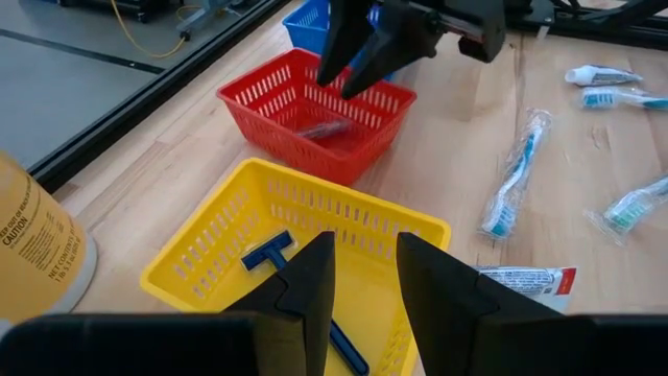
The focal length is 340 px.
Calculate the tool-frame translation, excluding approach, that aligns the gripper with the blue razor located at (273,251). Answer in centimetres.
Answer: 5.6cm to the left, 6.9cm down
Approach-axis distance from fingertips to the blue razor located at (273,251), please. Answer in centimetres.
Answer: around 11.9cm
